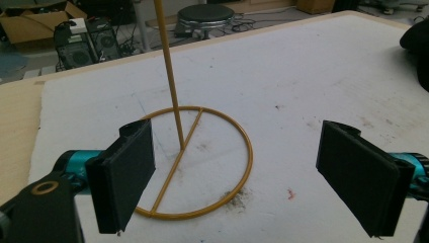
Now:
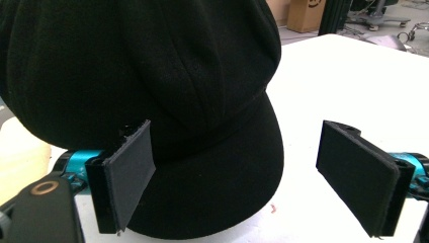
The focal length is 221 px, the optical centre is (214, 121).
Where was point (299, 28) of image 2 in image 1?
[310, 9]
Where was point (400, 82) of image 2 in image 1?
out of view
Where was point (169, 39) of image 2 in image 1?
out of view
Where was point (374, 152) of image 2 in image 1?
on the gripper
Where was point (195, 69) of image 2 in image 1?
out of view
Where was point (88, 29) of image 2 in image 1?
out of view
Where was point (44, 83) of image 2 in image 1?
out of view
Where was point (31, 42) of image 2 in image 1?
out of view
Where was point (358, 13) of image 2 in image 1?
out of view
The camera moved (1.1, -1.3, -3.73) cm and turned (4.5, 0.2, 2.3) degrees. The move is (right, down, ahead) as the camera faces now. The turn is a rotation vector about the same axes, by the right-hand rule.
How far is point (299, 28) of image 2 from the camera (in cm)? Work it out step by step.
Same point in image 1: (310, 9)
Lens distortion: small
With the camera's turn undone = (310, 9) rotated by (-4.5, -0.2, -2.3) degrees = (302, 27)
Shift in x = 302 - 299 = 3 px, too small to triangulate
Depth ≈ 269.8 cm
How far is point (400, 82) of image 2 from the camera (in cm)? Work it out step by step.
Same point in image 1: out of view, so can't triangulate
Depth ≈ 46.2 cm
